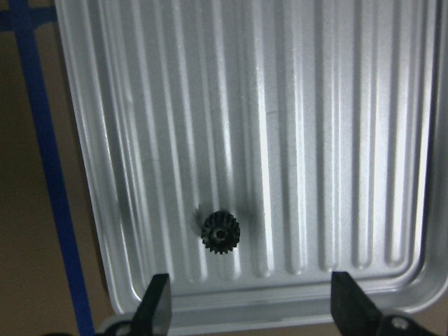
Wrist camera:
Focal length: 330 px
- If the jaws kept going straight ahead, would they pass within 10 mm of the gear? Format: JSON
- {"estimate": false}
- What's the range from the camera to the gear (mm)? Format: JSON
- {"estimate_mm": 182}
